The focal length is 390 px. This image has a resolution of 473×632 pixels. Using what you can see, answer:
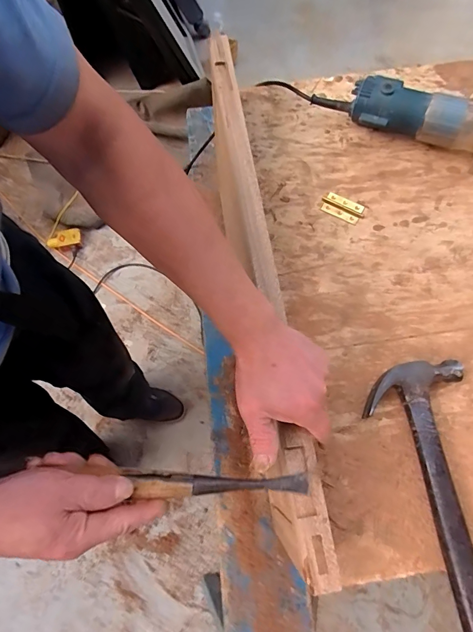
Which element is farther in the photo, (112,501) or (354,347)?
(354,347)

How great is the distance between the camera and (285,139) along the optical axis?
25.81 inches

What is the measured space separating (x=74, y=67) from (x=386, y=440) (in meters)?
0.493

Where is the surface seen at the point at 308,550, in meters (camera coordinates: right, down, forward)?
(0.064, 0.210, 0.346)

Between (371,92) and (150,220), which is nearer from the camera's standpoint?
(150,220)

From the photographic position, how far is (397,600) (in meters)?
1.013

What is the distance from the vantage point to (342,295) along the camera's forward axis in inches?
21.74

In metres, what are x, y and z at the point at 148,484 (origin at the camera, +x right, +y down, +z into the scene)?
(-0.074, 0.142, 0.325)

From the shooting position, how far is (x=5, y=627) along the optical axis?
1011 mm

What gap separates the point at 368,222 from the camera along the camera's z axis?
1.942 ft

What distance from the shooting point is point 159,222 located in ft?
1.075

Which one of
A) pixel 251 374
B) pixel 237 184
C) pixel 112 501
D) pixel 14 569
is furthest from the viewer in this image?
pixel 14 569

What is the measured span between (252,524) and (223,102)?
66.4 cm

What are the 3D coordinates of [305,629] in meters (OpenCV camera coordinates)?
(0.108, 0.487, 0.600)

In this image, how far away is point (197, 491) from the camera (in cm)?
33.3

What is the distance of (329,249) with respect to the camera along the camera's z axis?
581mm

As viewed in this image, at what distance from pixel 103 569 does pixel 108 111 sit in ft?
3.831

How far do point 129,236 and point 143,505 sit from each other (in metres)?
0.233

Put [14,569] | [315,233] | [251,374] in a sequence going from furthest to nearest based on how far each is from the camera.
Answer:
[14,569]
[315,233]
[251,374]

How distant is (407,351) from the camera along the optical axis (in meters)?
0.522

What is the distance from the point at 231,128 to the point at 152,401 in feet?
2.886

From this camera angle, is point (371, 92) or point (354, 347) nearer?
point (354, 347)

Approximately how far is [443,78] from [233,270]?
65.9cm
